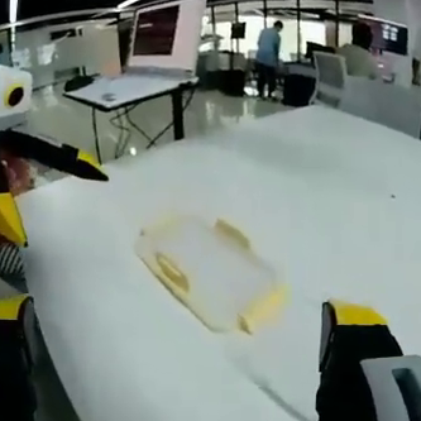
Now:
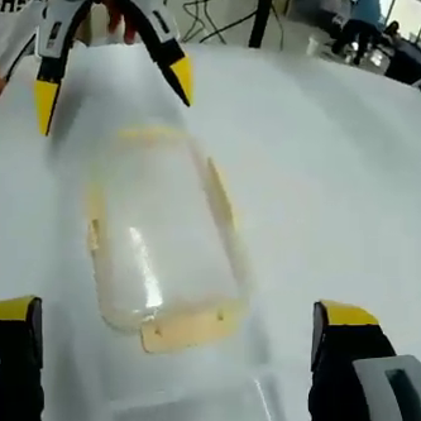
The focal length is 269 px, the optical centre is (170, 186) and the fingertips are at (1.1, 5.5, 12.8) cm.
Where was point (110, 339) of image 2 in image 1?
[218, 338]
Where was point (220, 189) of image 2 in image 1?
[234, 232]
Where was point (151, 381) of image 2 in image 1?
[260, 349]
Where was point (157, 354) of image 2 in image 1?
[253, 333]
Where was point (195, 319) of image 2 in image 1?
[261, 305]
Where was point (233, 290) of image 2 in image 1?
[269, 283]
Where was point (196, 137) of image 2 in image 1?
[192, 213]
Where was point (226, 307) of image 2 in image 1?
[273, 291]
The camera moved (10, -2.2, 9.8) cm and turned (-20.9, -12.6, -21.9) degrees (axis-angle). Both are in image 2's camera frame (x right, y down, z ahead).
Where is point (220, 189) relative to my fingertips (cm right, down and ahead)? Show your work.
Same point in image 1: (234, 232)
Lens distortion: small
Corrected for the turn = (234, 232) rotated by (20.9, 12.6, 21.9) degrees = (294, 169)
Parallax in x = 294 − 220 = 74 px
Pixels from centre = 294 − 170 = 124 px
Depth = (focal length × move right − pixels from centre × move ahead) ÷ parallax = (269 × 10 − 124 × 9.8) ÷ 74 = (2690 − 1215.2) ÷ 74 = 1474.8 ÷ 74 = 19.9 cm
Right of the camera = (x − centre x) × depth ÷ focal length = (220 − 170) × 19.9 ÷ 269 = 3.7 cm
Down from the camera = (y − centre y) × depth ÷ focal length = (189 − 186) × 19.9 ÷ 269 = 0.2 cm
From the fingertips = (right, down, depth) − fingertips = (3.7, 0.2, 19.9) − (1.1, 5.5, 12.8) = (2.6, -5.3, 7.1) cm
Would the fingertips close on that exact spot? no
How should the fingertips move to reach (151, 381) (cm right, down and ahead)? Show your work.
Same point in image 1: (260, 349)
Lens distortion: too large to triangulate
Depth by eye ≈ 13.8 cm
Right of the camera ≈ -1.2 cm
Down from the camera ≈ 12.4 cm
From the fingertips = (right, down, depth) − fingertips = (-1.2, 12.4, 13.8) − (1.1, 5.5, 12.8) = (-2.3, 6.9, 1.0) cm
Would the fingertips close on that exact spot? no
